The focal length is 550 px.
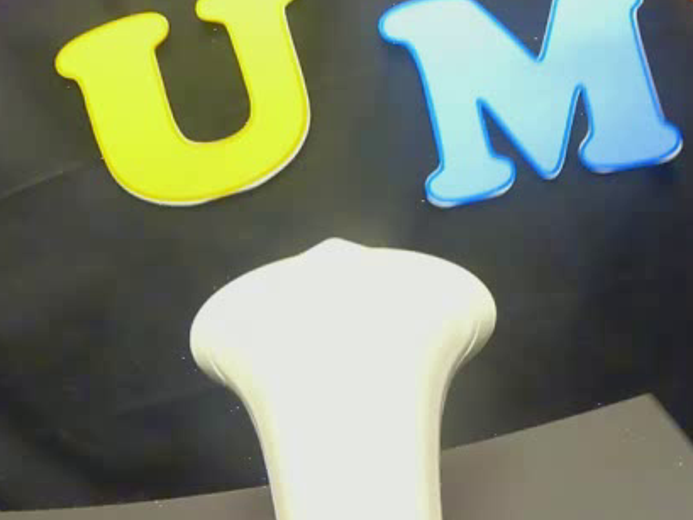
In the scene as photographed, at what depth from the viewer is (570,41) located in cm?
63.4

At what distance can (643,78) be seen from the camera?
64.0 centimetres

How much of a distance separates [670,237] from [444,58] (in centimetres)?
41.9

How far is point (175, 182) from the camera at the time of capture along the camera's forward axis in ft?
2.221

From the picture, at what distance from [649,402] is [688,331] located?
56.2cm

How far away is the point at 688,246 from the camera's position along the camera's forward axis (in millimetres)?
697

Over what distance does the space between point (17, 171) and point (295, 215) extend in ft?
1.246

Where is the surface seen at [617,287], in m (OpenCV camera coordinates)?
(0.379, 0.035, 0.714)

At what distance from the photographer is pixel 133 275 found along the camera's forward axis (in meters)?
0.687

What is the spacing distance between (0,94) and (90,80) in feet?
0.433

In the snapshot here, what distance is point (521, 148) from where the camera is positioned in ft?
2.219

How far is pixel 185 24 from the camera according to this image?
0.637 m

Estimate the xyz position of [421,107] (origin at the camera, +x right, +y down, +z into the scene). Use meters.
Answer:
(0.091, -0.224, 0.680)

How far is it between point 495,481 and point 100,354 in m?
0.595

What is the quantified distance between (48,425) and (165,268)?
1.063ft

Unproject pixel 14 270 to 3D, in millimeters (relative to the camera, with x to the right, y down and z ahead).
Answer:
(-444, 1, 650)

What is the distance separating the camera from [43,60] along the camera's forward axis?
61.2 centimetres

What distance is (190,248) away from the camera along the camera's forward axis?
2.279 feet

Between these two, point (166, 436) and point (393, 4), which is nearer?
point (393, 4)
